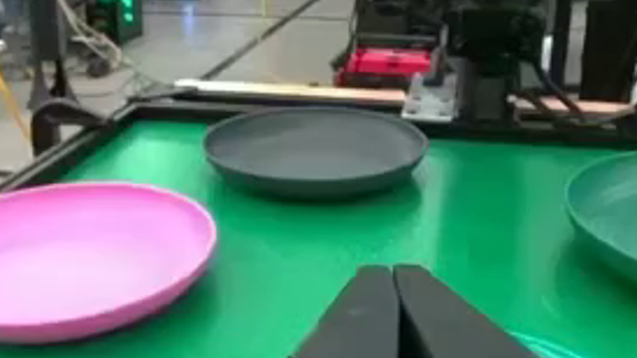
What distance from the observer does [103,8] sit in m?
4.280

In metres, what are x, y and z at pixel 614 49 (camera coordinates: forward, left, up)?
(1.158, -0.458, 0.199)

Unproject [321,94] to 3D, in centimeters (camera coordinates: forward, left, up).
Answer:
(85.9, -0.4, 9.6)

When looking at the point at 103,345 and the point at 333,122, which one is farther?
the point at 333,122

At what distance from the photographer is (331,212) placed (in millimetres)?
586

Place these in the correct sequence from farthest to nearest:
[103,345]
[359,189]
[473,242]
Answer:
[359,189] > [473,242] > [103,345]

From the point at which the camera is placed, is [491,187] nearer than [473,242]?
No

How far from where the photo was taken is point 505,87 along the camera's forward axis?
2.469 feet

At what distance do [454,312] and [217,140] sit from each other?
621mm

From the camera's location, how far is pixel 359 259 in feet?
1.675

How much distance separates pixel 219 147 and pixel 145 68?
3167 mm

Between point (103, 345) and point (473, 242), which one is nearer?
point (103, 345)

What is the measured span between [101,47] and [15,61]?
53.2cm

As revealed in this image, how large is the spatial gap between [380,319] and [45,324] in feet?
1.159

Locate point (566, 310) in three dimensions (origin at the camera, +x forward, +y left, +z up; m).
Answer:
(0.446, -0.148, -0.078)

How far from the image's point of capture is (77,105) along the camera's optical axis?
739 mm

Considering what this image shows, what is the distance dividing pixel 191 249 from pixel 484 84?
380mm

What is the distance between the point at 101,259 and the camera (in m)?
0.508

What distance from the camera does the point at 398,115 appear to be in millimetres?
799

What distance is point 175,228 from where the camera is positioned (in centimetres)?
52.8

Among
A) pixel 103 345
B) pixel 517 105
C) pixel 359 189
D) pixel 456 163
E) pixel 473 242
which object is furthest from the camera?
pixel 517 105

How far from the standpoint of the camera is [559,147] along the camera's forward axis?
2.368 ft

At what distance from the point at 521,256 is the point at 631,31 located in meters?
0.766
